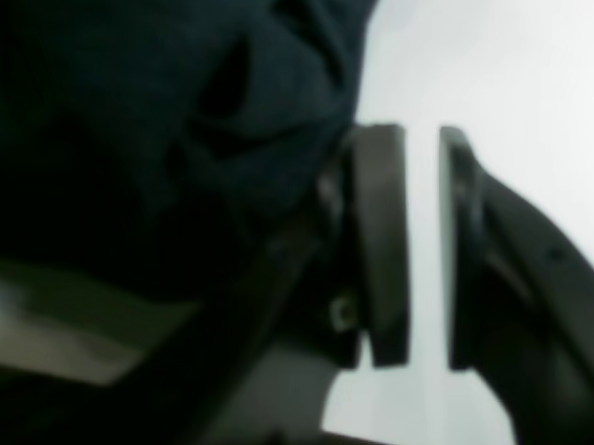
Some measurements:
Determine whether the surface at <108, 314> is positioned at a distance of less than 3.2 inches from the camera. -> no
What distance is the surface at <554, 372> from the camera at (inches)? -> approximately 2.5 inches
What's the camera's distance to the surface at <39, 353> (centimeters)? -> approximately 18.5 centimeters
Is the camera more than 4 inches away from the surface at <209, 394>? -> no
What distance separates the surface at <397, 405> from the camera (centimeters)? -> approximately 16.7 centimeters
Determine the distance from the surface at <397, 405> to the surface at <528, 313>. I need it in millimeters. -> approximately 106 millimeters
